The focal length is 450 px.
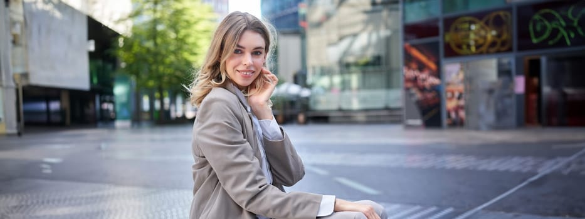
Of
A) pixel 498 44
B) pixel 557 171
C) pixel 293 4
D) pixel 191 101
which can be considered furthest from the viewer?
pixel 293 4

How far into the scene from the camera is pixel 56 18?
7.07 m

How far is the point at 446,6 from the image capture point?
1658 centimetres

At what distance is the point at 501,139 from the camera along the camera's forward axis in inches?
452

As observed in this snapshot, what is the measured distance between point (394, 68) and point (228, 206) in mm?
26439

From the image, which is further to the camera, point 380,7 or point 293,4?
point 293,4

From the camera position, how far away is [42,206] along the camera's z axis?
4.34 m

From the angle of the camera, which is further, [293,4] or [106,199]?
[293,4]

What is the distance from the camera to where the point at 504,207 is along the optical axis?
4.32 metres

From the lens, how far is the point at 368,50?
90.8ft

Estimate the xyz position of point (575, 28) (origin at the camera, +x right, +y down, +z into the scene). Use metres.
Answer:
(8.90, -2.55, 14.12)

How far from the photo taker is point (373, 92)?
27.3 m

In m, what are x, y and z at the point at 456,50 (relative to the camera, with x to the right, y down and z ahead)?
(6.01, -2.15, 16.50)

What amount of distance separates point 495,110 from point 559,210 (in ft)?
38.9

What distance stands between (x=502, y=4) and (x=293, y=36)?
23.3 m

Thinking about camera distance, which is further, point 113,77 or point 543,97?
point 113,77

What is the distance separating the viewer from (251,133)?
1.77 meters

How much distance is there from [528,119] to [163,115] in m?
21.7

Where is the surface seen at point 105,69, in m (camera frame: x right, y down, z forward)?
(-8.23, -1.75, 19.80)

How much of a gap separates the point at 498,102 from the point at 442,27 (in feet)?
11.3

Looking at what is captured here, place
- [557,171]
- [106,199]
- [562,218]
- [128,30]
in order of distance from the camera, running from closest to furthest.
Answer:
[562,218] < [106,199] < [557,171] < [128,30]

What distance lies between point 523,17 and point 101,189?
14.4m

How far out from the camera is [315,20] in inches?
1166
